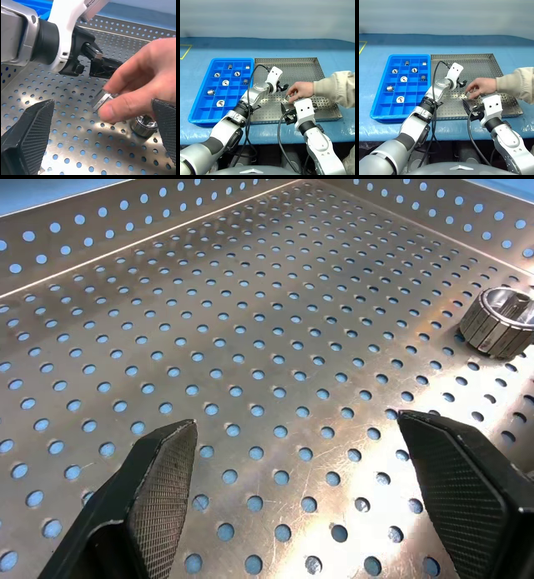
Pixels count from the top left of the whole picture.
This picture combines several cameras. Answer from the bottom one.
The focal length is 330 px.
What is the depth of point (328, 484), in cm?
14.1
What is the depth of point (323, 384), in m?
0.17
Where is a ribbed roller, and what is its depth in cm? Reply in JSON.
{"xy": [500, 323], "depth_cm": 17.9}
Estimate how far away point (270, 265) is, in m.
0.23
